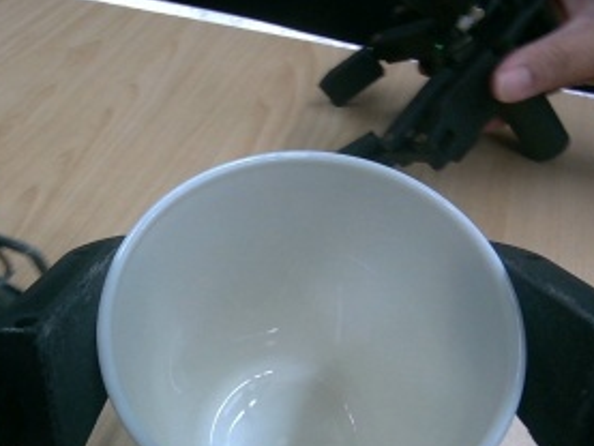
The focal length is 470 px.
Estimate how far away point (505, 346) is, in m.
0.079
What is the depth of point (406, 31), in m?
0.276
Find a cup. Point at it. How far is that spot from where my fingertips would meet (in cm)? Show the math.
Where the fingertips would meet: pixel (295, 284), depth ≈ 11.4 cm
Cup: pixel (309, 329), depth ≈ 11.7 cm
Ahead = object depth - fingertip depth = 11.7 - 11.4 = 0.3 cm
Right of the fingertips ≈ 0.4 cm
Down from the fingertips ≈ 1.1 cm
Straight-line distance = sqrt(ahead^2 + right^2 + down^2) = sqrt(0.3^2 + 0.4^2 + 1.1^2) = 1.2 cm
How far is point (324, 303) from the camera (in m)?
0.111
